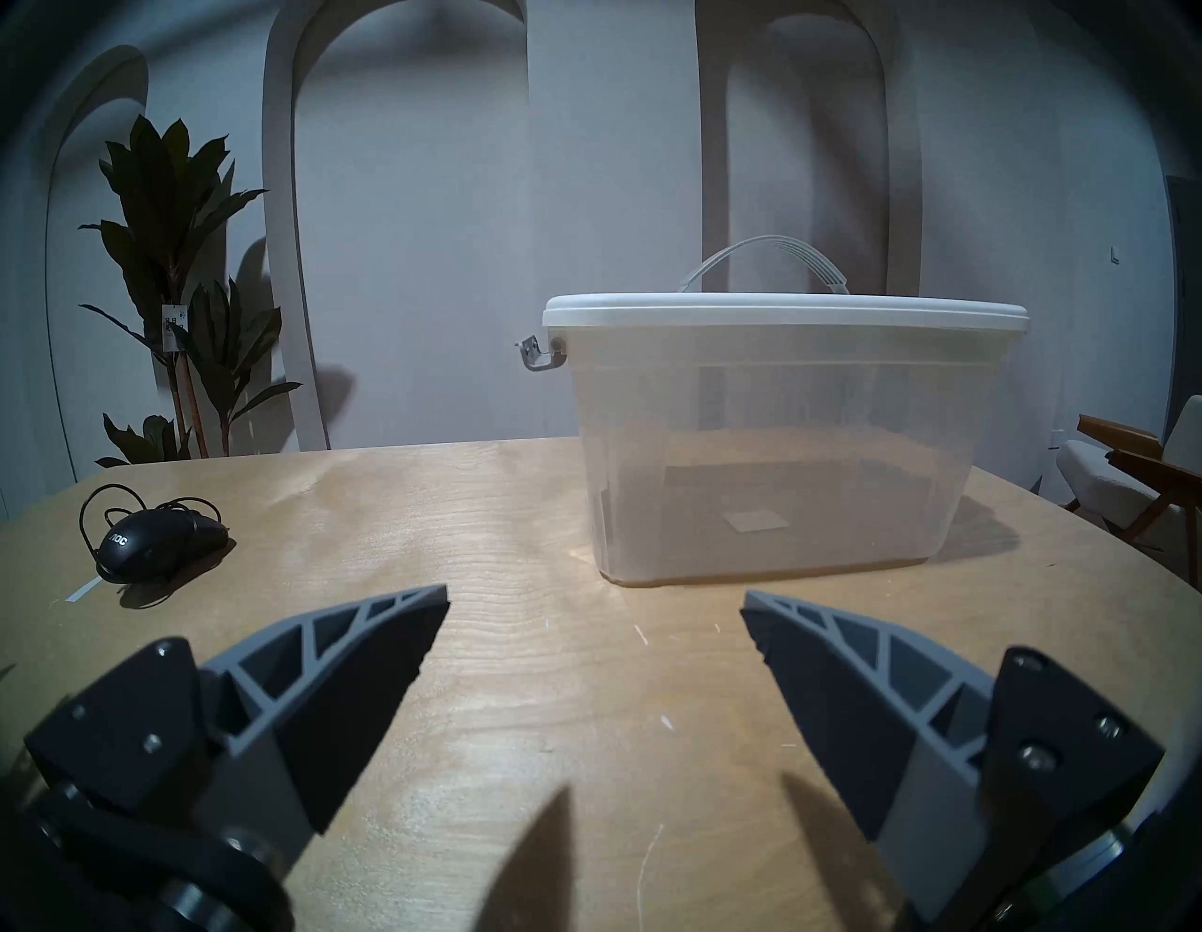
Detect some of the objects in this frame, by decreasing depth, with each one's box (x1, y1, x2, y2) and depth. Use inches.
green potted plant: [168, 279, 301, 456]; 45.2 in
green potted plant: [96, 414, 190, 468]; 44.2 in
clear plastic storage box: [543, 292, 1028, 584]; 10.0 in

